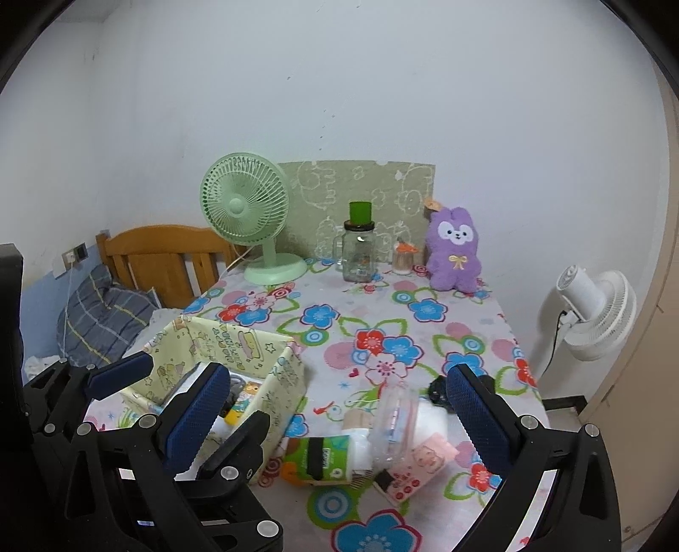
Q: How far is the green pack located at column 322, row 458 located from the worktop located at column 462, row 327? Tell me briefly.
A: Straight line: 36.0 centimetres.
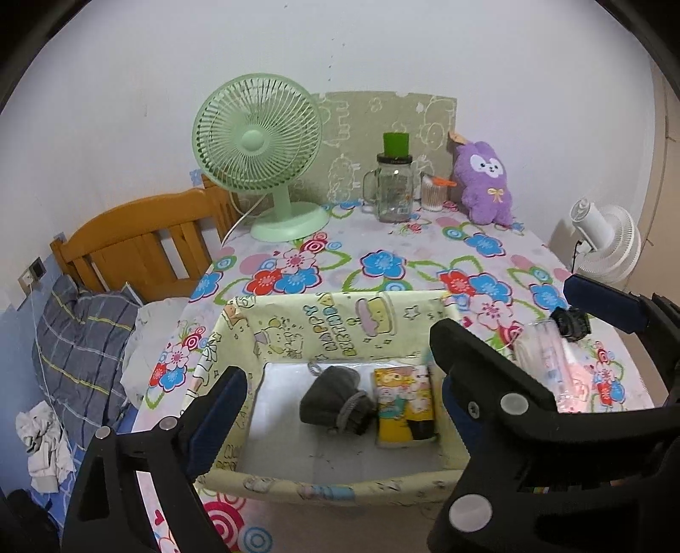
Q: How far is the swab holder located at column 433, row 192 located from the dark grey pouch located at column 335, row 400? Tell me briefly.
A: Straight line: 51.6 centimetres.
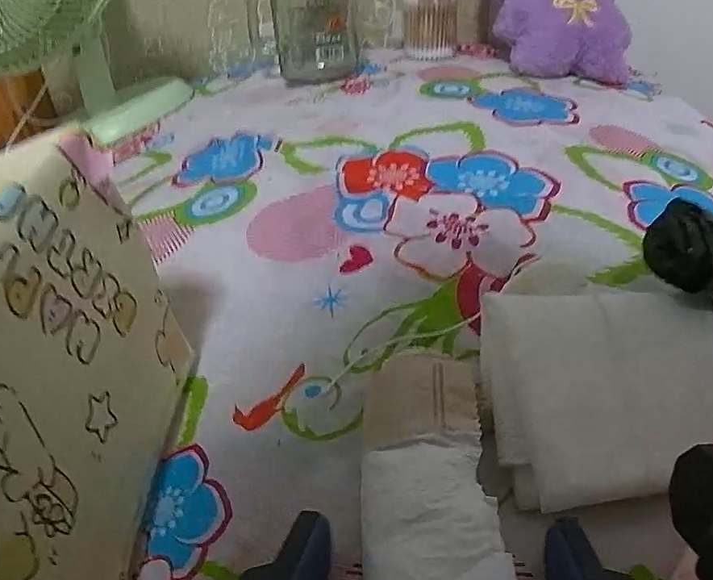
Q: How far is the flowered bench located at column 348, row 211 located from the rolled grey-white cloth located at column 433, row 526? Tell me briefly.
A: Straight line: 17.1 centimetres.
